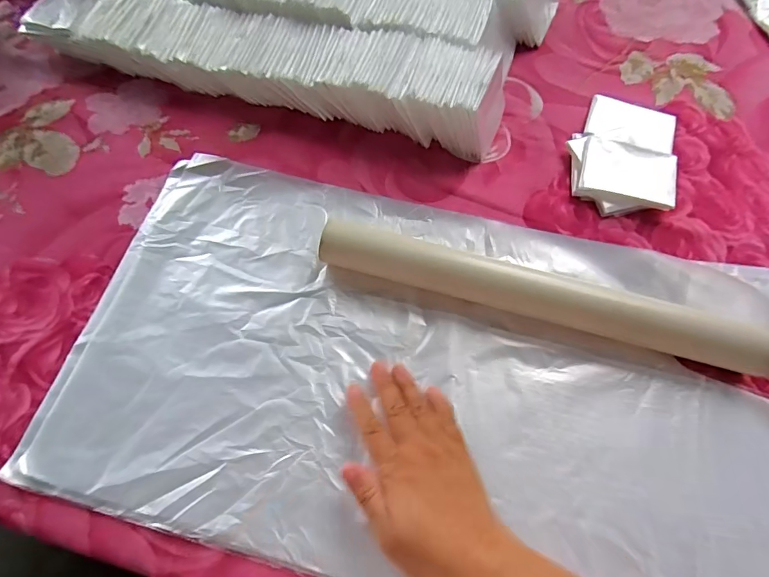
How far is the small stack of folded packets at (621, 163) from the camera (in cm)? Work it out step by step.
Edges: (603, 95), (603, 217)
Physical size ≈ 12.0 cm
Size in pixels = 217 - 95 = 122 px
Focal length ≈ 450 px
Distance = focal length · physical size / size in pixels = 450 · 12.0 / 122 = 44.3 cm
